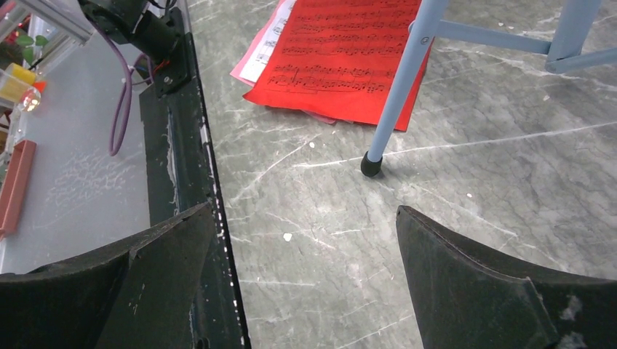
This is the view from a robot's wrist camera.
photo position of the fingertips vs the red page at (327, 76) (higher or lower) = lower
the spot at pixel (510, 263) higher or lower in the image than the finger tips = lower
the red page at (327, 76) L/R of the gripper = right
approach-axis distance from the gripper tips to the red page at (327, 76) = 251 mm
